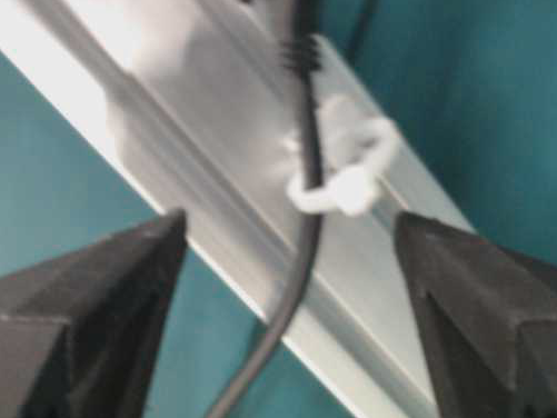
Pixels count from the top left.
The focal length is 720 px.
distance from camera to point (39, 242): 8 in
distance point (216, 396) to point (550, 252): 5 in
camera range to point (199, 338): 9 in
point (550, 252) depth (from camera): 9 in
